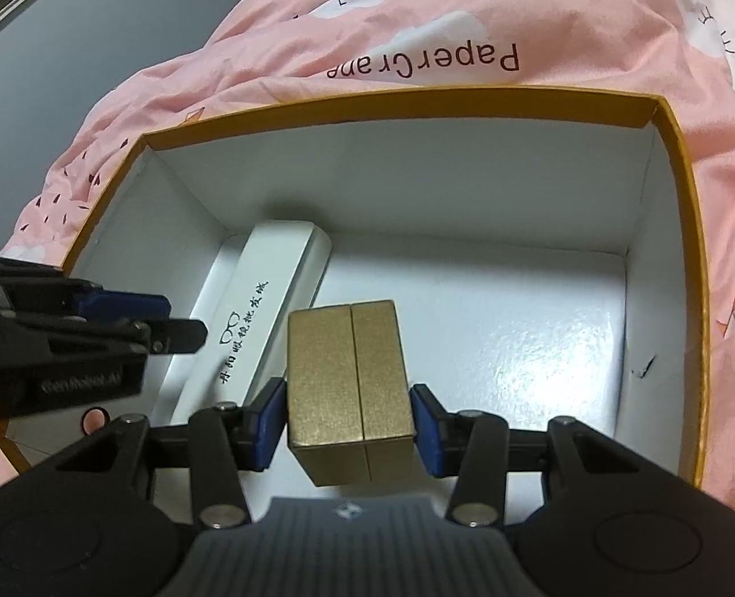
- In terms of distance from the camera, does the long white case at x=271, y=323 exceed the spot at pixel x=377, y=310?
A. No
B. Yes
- B. Yes
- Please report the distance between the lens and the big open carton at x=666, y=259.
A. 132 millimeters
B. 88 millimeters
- A. 132 millimeters
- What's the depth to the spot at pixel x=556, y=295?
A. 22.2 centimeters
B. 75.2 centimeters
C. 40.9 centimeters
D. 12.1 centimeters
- A. 22.2 centimeters
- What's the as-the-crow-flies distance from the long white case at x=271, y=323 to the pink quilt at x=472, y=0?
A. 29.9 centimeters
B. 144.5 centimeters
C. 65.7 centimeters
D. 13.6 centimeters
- A. 29.9 centimeters
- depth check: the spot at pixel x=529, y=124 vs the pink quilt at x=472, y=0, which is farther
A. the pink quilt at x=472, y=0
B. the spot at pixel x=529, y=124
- A. the pink quilt at x=472, y=0
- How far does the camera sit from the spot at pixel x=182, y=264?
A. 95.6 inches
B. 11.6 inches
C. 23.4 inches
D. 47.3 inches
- B. 11.6 inches
